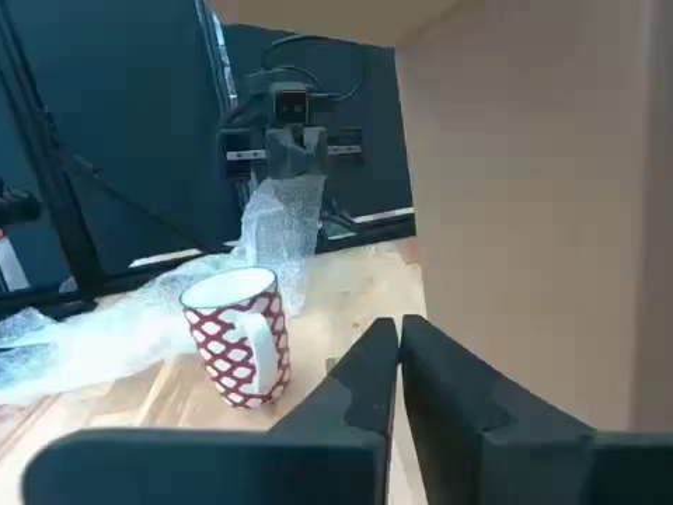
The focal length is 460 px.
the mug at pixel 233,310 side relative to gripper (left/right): left
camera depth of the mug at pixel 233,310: 36.4 centimetres
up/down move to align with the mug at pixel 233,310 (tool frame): 11.4 centimetres down
